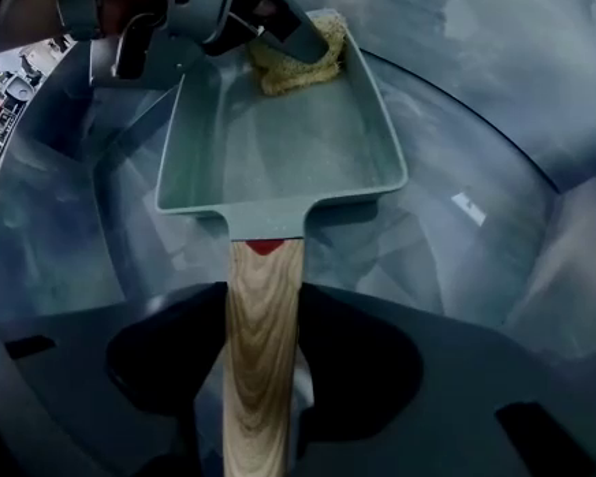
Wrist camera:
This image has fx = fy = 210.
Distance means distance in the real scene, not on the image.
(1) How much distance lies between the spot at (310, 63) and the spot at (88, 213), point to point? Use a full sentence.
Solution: The vector from the spot at (310, 63) to the spot at (88, 213) has a length of 27.9cm.
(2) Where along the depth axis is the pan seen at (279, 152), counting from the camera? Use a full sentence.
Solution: The pan seen at (279, 152) has a depth from the camera of 15.3cm.
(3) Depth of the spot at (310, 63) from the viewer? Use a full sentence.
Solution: From the lens, the spot at (310, 63) is about 13.6cm away.
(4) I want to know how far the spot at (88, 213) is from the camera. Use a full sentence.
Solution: The z-distance from the camera to the spot at (88, 213) is 16.0cm.
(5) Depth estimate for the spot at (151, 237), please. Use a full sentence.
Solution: The z-distance from the camera to the spot at (151, 237) is 15.9cm.
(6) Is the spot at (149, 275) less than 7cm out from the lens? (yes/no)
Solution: No
